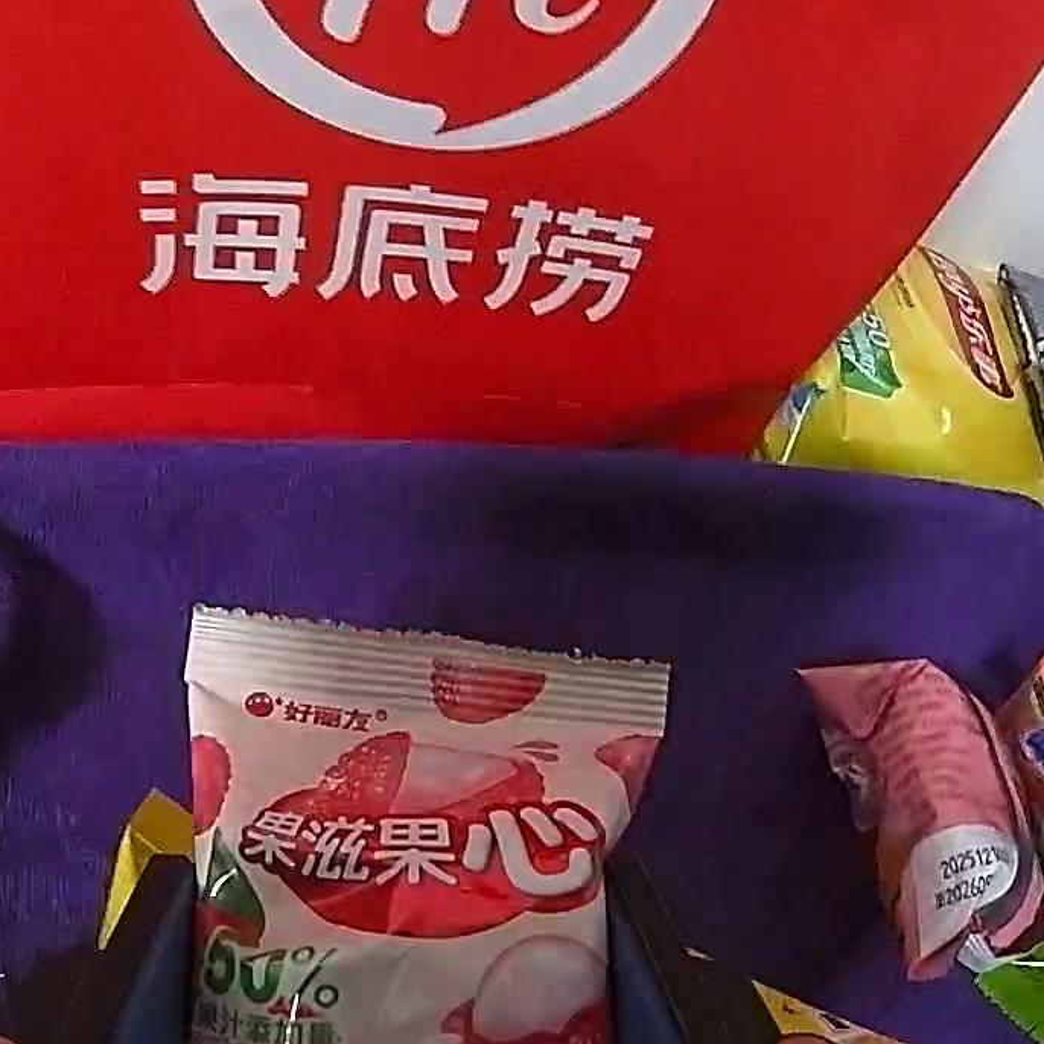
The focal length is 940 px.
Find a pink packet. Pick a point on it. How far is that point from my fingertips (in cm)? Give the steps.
Where the fingertips would meet: at (393, 887), depth ≈ 13.1 cm
Pink packet: at (413, 895), depth ≈ 10.5 cm
Forward = object depth - fingertip depth = 10.5 - 13.1 = -2.6 cm
Right of the fingertips ≈ 0.2 cm
Down from the fingertips ≈ -0.6 cm
Distance = sqrt(forward^2 + right^2 + down^2) = sqrt((-2.6)^2 + 0.2^2 + (-0.6)^2) = 2.7 cm
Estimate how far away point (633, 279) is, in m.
0.172
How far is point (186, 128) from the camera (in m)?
0.133
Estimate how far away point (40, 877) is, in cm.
17.5
